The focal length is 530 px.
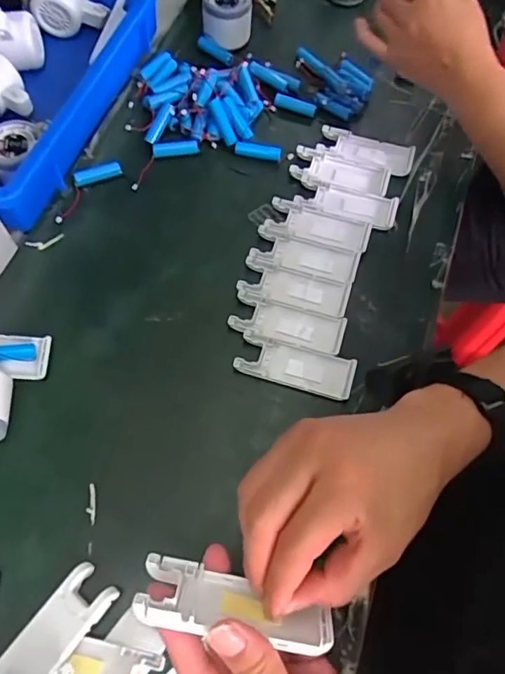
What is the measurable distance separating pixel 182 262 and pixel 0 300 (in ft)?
0.573

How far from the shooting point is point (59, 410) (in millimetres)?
460

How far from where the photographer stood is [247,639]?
0.255 m

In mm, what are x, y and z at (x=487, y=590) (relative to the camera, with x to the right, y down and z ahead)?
(162, 174, 362)

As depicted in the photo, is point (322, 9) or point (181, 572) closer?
point (181, 572)

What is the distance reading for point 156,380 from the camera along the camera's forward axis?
0.482m

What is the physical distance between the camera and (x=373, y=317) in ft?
1.662

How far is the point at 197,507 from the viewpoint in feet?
1.428

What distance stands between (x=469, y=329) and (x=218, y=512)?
850 millimetres

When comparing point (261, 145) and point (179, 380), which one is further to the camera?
point (261, 145)

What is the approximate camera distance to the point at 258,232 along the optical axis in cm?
54.1

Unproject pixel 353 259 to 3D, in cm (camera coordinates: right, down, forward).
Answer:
(10.2, -7.8, 52.7)

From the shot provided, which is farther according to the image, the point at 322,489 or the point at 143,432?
the point at 143,432

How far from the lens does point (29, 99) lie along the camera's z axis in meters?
0.570

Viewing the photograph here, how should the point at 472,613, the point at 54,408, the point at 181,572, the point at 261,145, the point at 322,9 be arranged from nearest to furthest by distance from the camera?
the point at 181,572, the point at 472,613, the point at 54,408, the point at 261,145, the point at 322,9

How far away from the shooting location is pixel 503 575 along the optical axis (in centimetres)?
36.3

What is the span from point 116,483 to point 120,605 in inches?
3.62

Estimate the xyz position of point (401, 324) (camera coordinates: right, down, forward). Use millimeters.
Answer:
(144, -12, 508)

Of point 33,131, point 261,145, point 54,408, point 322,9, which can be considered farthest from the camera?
point 322,9

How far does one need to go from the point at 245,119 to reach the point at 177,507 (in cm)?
41.4

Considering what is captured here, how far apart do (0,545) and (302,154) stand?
47.9 cm

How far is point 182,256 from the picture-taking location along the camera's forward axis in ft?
1.779

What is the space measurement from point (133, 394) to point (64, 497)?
0.335ft
